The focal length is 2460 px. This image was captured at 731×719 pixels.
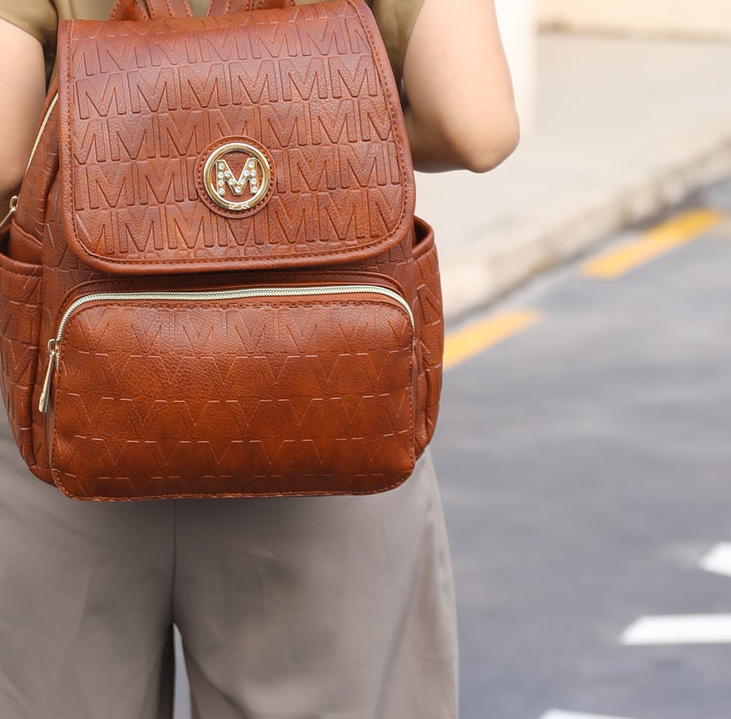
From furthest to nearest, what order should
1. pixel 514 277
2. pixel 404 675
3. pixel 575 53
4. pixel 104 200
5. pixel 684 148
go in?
pixel 575 53, pixel 684 148, pixel 514 277, pixel 404 675, pixel 104 200

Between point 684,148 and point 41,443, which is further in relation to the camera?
point 684,148

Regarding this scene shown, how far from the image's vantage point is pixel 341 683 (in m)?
2.41

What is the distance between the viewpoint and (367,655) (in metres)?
2.41

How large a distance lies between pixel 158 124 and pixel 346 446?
0.33 m

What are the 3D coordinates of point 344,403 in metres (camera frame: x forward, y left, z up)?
(2.14, 0.02, -0.04)

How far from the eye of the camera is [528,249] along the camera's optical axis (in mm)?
8357

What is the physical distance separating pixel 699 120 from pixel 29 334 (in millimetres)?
8713

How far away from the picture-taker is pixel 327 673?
7.87 ft

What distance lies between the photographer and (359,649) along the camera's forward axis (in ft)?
7.89

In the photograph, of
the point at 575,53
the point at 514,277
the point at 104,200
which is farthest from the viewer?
the point at 575,53

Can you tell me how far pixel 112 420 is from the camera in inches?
83.5

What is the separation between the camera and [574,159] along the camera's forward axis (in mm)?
9769

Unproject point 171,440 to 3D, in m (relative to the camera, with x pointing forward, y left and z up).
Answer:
(2.13, 0.17, -0.07)

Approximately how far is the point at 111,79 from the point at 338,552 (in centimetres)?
54

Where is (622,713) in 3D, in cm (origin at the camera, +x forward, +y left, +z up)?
(458, -47, -66)

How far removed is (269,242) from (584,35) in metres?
11.3

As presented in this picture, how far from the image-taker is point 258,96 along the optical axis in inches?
82.5

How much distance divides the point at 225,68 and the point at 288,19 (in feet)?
0.24

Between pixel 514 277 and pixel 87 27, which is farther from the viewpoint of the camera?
pixel 514 277

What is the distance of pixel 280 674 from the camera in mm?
2395

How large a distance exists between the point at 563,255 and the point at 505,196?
483 mm
